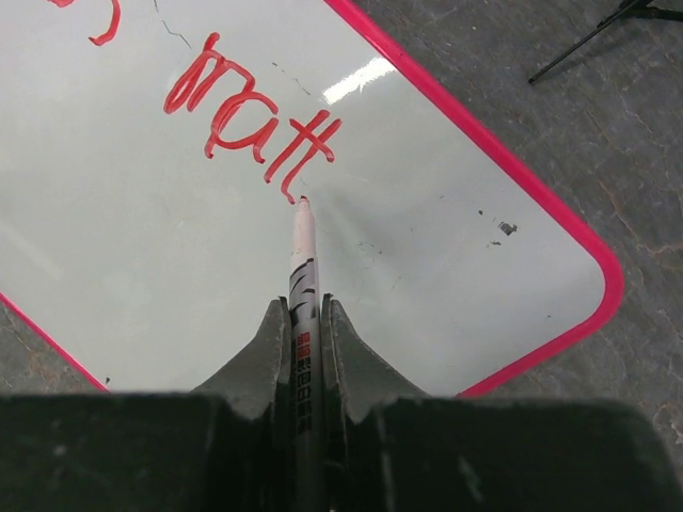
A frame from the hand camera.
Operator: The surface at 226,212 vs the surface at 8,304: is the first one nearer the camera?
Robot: yes
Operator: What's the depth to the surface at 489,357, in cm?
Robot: 21cm
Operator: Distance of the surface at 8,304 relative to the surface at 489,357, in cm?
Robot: 32cm
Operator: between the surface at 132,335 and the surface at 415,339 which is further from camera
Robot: the surface at 132,335
